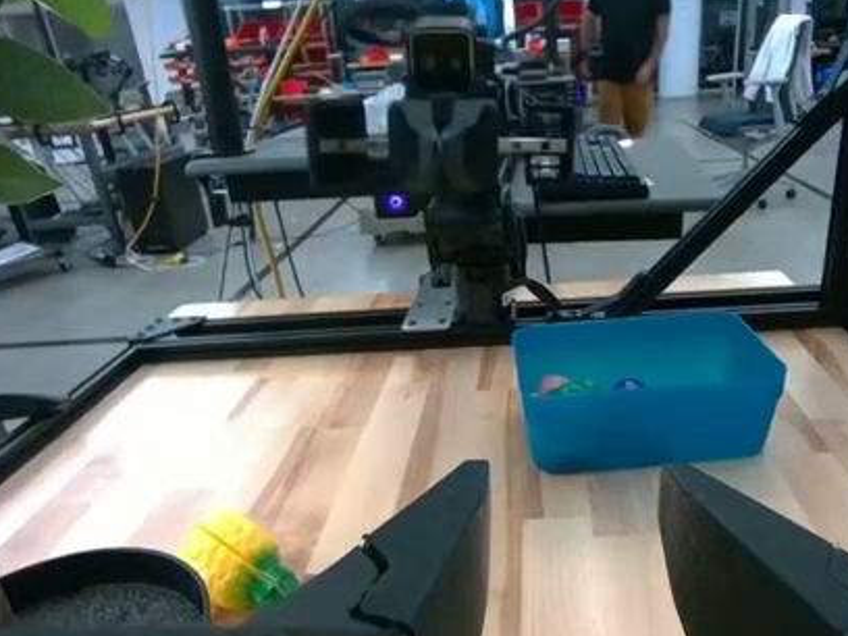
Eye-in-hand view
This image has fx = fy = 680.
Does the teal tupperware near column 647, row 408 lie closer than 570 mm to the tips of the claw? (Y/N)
Y

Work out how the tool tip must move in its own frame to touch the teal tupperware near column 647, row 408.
right 94 mm, down 156 mm and forward 400 mm

